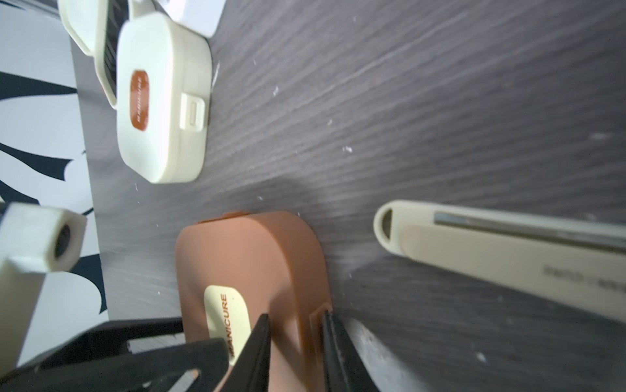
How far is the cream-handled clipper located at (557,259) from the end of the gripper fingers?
8.3 centimetres
